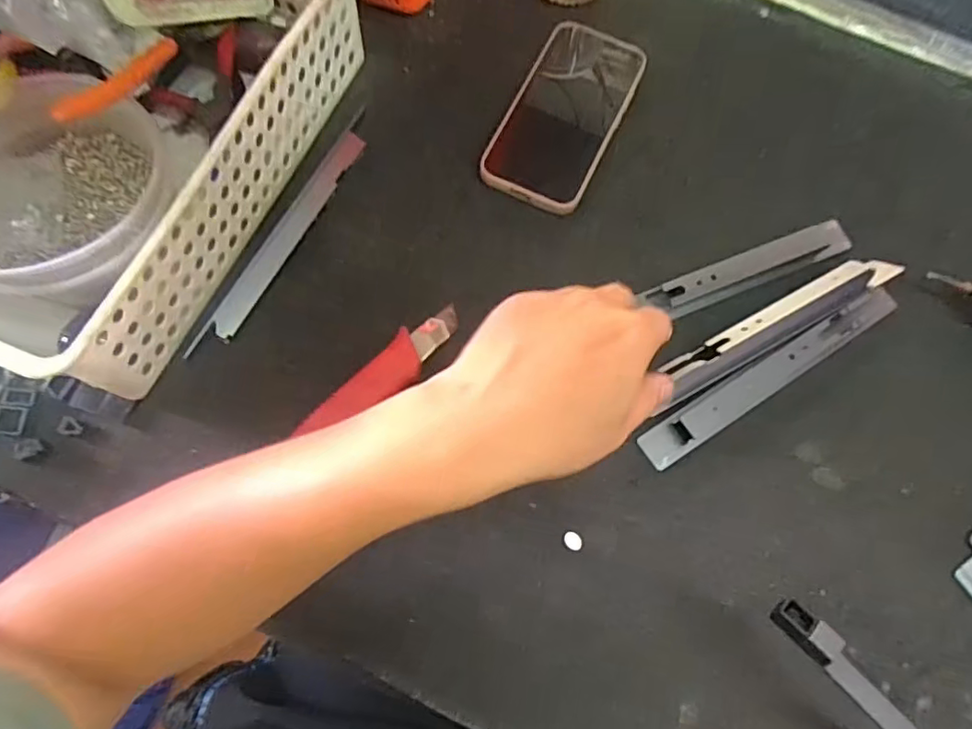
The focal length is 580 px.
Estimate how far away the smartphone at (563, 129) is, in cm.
44.1
